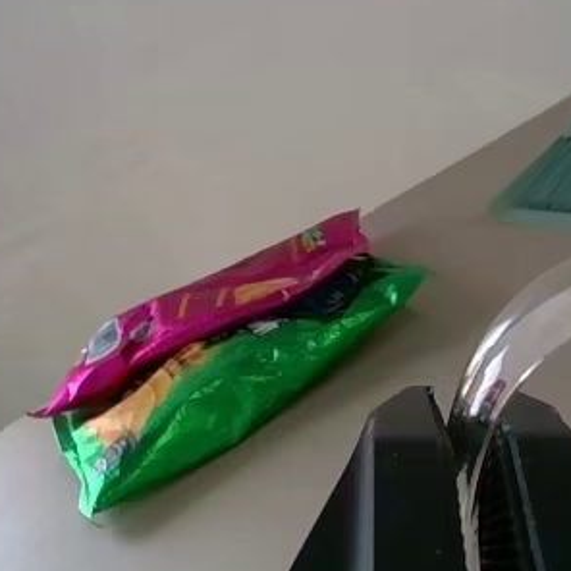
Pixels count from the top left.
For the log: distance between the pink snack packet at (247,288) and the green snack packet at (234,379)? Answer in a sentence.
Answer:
Measured point to point, the pink snack packet at (247,288) and the green snack packet at (234,379) are 0.082 meters apart.
